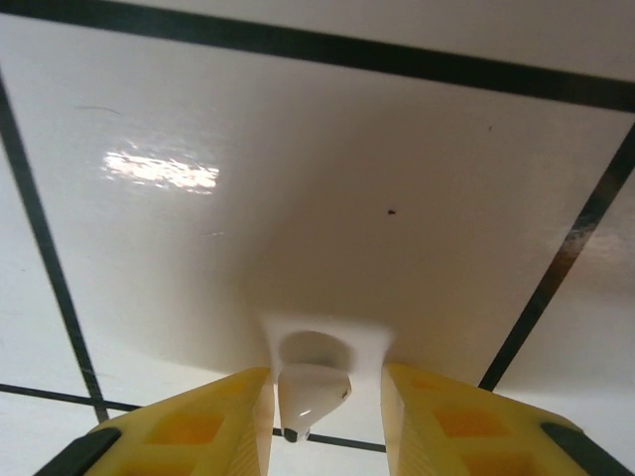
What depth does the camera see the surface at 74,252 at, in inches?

3.2 inches

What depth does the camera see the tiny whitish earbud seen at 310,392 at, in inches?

3.3 inches

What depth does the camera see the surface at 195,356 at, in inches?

3.8 inches

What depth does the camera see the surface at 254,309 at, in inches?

3.3 inches

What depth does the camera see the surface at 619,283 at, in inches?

2.8 inches

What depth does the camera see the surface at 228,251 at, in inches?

3.0 inches

